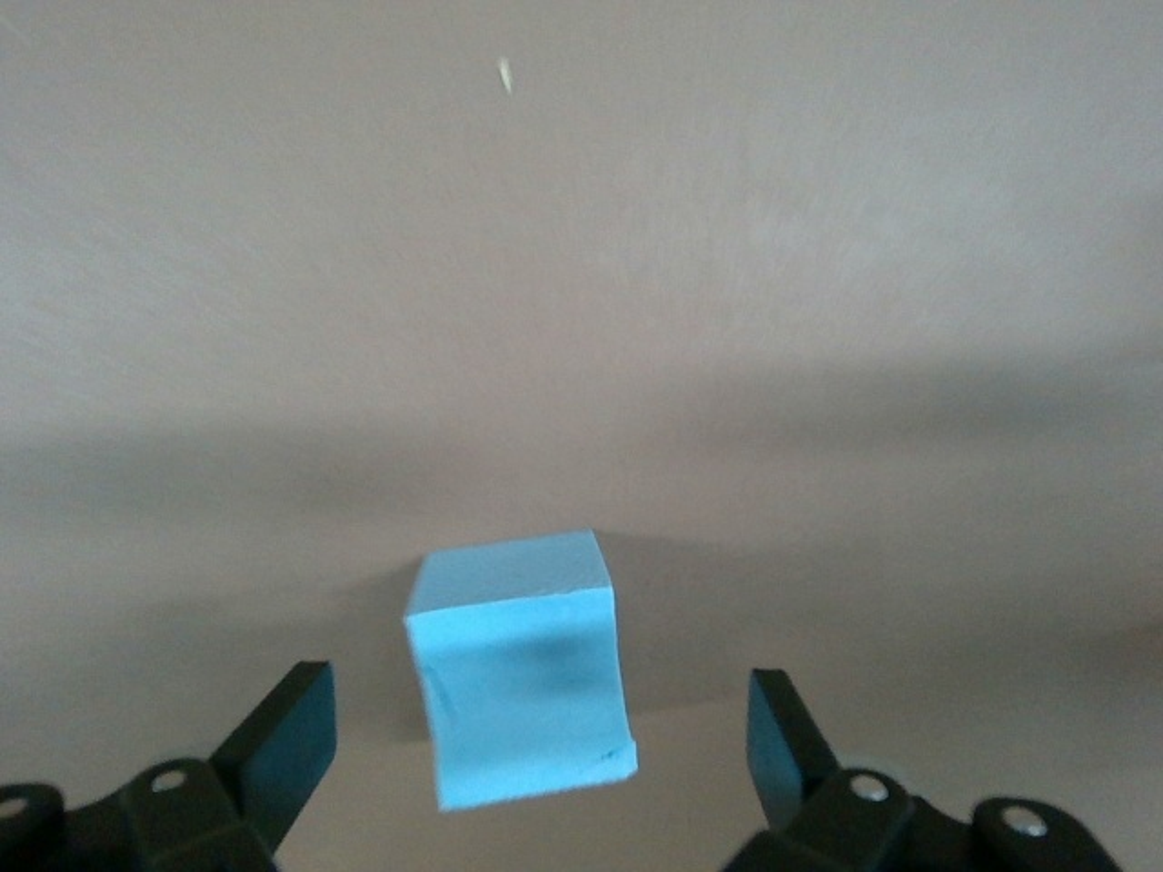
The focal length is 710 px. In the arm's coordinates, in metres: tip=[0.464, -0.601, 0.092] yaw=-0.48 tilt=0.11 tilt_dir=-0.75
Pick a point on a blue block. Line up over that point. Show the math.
Blue block: pixel (520, 671)
Where the gripper would land: (538, 660)
Error right in the image ≈ -0.004 m
Error up in the image ≈ -0.003 m
Image right, in the arm's axes = (cos(yaw), sin(yaw)) = (cos(-0.48), sin(-0.48)) = (0.887, -0.462)
Image up, in the arm's axes = (-sin(yaw), cos(yaw)) = (0.462, 0.887)
Move = error right × image right + error up × image up = -0.004 × (0.887, -0.462) + (-0.003) × (0.462, 0.887) = (-0.005, -0.001) m
Target = tip + move = (0.464, -0.601) + (-0.005, -0.001) = (0.459, -0.602) m
Length of the move = √((-0.005)² + (-0.001)²) = 0.005 m
Lined up before moving (within 0.02 m)? 0.005 < 0.02, so yes
